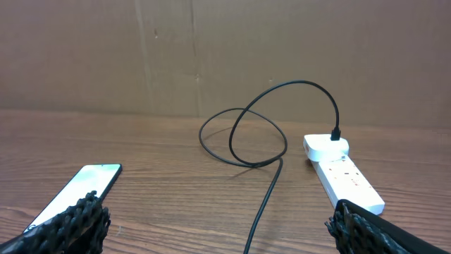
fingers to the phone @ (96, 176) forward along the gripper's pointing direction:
25.4 cm.
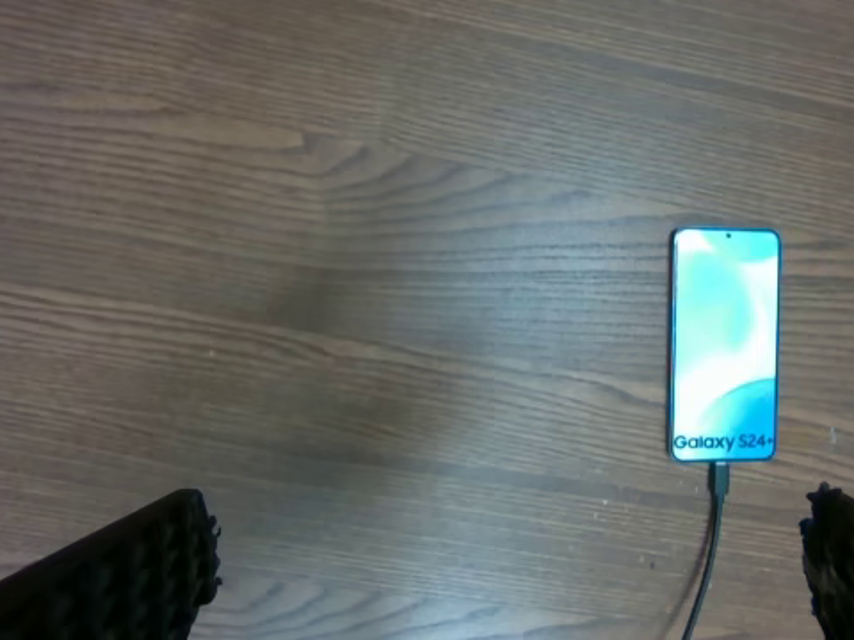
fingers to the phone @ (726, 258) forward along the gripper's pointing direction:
29.5 cm.
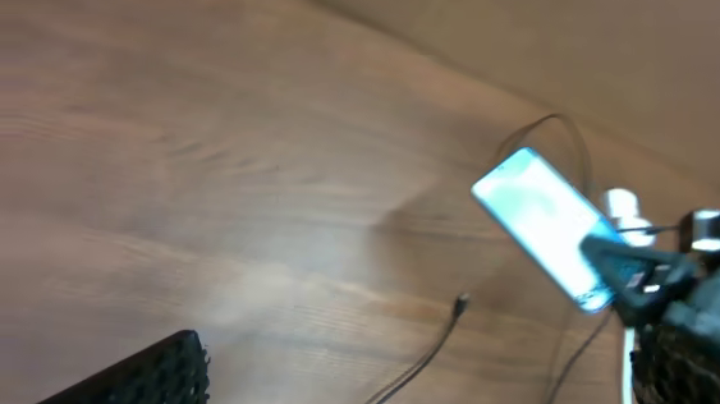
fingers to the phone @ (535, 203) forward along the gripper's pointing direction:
27.9 cm.
